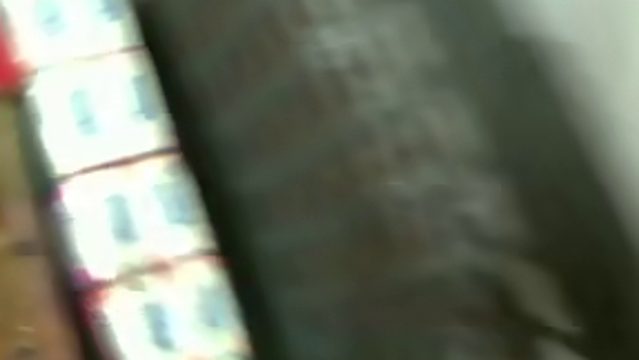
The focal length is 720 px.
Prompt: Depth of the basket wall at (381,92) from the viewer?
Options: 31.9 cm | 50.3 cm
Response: 31.9 cm

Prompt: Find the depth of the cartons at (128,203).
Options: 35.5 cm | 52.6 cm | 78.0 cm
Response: 35.5 cm

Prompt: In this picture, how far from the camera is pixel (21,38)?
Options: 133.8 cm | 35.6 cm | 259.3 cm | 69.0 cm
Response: 35.6 cm

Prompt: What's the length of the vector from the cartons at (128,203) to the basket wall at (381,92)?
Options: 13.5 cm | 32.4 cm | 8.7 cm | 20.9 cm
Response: 13.5 cm

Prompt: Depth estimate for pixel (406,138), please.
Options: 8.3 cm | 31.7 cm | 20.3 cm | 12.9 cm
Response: 31.7 cm

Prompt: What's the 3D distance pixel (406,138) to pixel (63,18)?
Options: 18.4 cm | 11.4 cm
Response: 18.4 cm

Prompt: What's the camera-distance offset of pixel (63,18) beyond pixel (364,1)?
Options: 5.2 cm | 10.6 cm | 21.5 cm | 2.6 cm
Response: 5.2 cm

